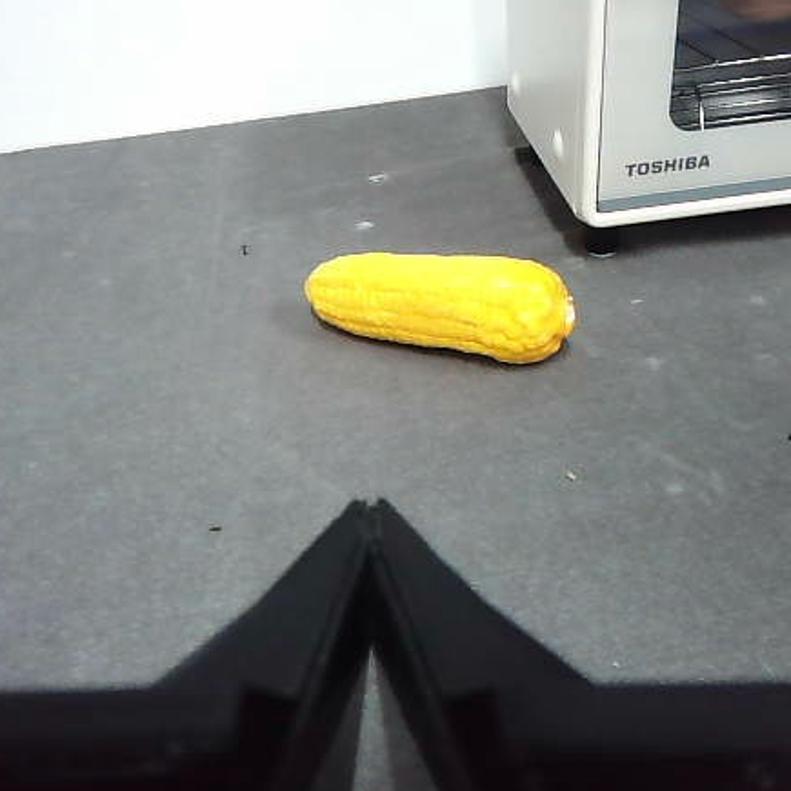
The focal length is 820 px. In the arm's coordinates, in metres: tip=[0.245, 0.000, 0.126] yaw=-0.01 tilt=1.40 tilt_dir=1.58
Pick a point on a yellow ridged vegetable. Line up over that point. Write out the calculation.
Yellow ridged vegetable: at (442, 302)
Spot straight below the gripper: below the picture
Offset right in the picture ≈ 0.024 m
Offset up in the picture ≈ 0.240 m
Picture right, in the arm's axes = (cos(yaw), sin(yaw)) = (cos(-0.01), sin(-0.01)) = (1.000, -0.010)
Picture up, in the arm's axes = (-sin(yaw), cos(yaw)) = (0.010, 1.000)
Move = offset right × picture right + offset up × picture up = 0.024 × (1.000, -0.010) + 0.240 × (0.010, 1.000) = (0.026, 0.240) m
New position = tip + move = (0.245, 0.000) + (0.026, 0.240) = (0.271, 0.240) m
Length of the move = √(0.026² + 0.240²) = 0.241 m
Lined up to begin with (within 0.02 m)? 0.241 ≥ 0.02, so no
